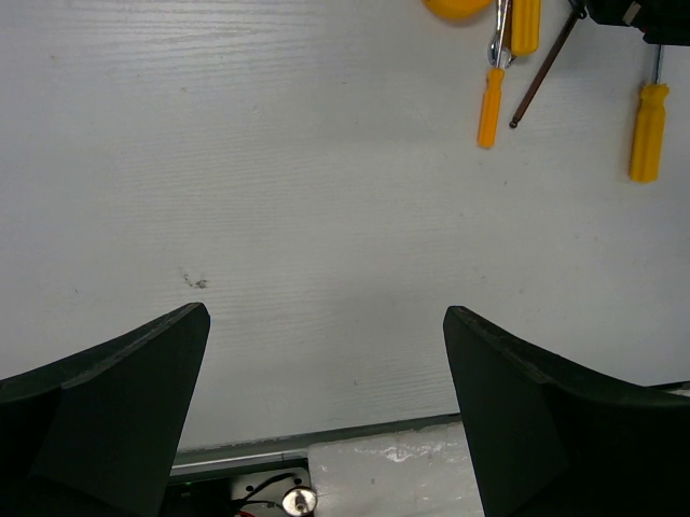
### Depth check: which is nearer the camera, pixel (239, 46) or pixel (168, 366)?
pixel (168, 366)

### Depth check: which is nearer the camera, pixel (637, 266) or pixel (192, 159)?
pixel (192, 159)

### Is pixel (279, 158) less than 61 centimeters from the camera? Reply YES or NO.
YES

### From the camera, how far is pixel (222, 368)? Answer in cm.
about 31.9 centimeters

